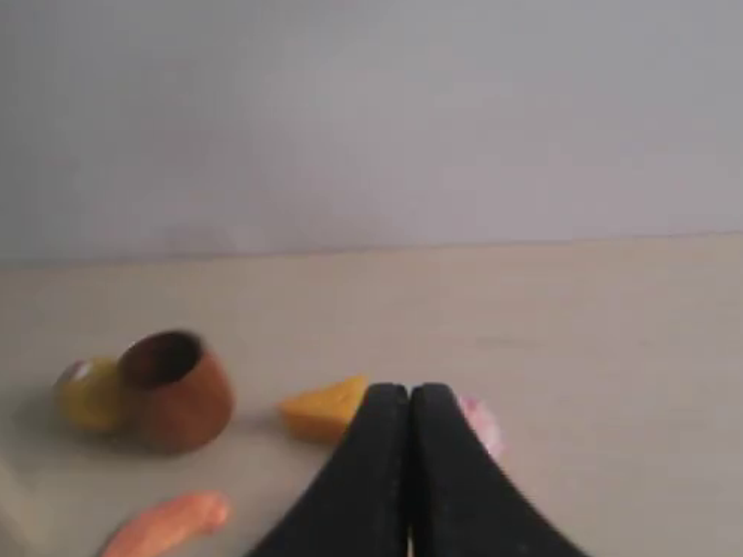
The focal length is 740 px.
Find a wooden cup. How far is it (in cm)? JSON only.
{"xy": [180, 400], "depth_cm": 52.3}
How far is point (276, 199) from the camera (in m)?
0.720
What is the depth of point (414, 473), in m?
0.096
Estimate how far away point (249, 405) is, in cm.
59.4
